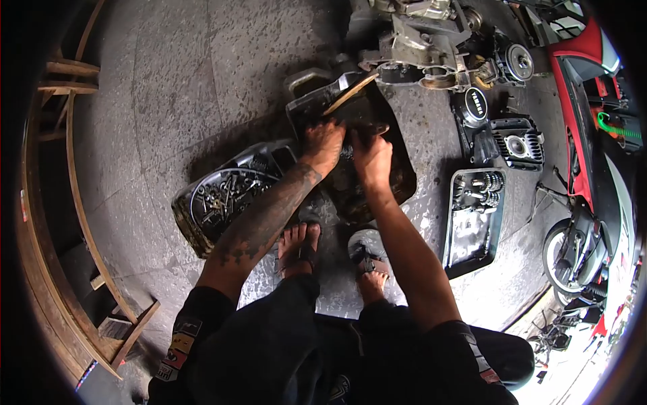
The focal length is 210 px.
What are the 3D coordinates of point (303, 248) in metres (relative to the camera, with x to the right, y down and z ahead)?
(-0.069, 0.107, 0.465)

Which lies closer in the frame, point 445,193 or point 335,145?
point 335,145

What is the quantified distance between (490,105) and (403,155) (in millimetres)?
428

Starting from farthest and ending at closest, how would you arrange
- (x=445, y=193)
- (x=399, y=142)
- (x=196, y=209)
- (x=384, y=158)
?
1. (x=445, y=193)
2. (x=196, y=209)
3. (x=399, y=142)
4. (x=384, y=158)

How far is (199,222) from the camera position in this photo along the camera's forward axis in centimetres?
44.4

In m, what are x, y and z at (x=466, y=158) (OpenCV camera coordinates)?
(0.381, -0.123, 0.499)

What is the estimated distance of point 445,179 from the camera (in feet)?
1.705

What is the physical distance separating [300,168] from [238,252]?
0.163 meters

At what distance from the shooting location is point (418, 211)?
0.532m

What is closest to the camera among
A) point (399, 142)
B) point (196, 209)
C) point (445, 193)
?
point (399, 142)

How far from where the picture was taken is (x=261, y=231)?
0.271m

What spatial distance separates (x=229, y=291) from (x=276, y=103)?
0.389 m

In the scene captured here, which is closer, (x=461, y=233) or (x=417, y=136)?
(x=417, y=136)

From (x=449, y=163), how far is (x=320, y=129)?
0.378m

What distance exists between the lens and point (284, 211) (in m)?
0.300

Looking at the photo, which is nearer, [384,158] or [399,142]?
[384,158]

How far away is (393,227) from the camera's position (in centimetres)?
32.3

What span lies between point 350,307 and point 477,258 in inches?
18.61

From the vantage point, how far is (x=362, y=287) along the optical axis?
494 millimetres

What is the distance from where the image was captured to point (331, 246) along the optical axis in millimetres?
524

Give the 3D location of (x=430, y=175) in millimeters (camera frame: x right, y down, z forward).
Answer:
(258, -69, 511)

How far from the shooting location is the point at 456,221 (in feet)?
1.819

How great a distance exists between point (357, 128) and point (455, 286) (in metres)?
0.660
